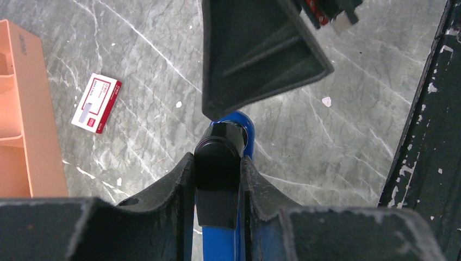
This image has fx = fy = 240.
1. What is the longest dimension of the white-and-red box @ [95, 106] (inches)? Round it.
Roughly 3 inches
2. Let me know the depth of the white-and-red box @ [95, 106]. Measure in inches. Round it.
Roughly 11 inches
